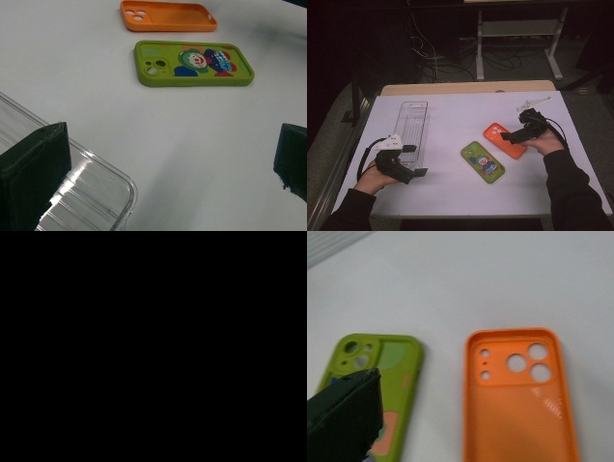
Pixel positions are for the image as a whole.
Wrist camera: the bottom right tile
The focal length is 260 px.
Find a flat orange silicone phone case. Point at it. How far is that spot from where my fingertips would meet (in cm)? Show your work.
Where the fingertips would meet: at (502, 372), depth: about 11.2 cm
Flat orange silicone phone case: at (521, 411), depth: about 18.9 cm
Ahead = object depth - fingertip depth = 18.9 - 11.2 = 7.7 cm
Right of the fingertips: about 2.0 cm
Down from the fingertips: about 3.3 cm
Distance = sqrt(ahead^2 + right^2 + down^2) = sqrt(7.7^2 + 2.0^2 + 3.3^2) = 8.6 cm
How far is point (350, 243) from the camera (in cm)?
30.9
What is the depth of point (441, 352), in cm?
22.2
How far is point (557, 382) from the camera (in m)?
0.20
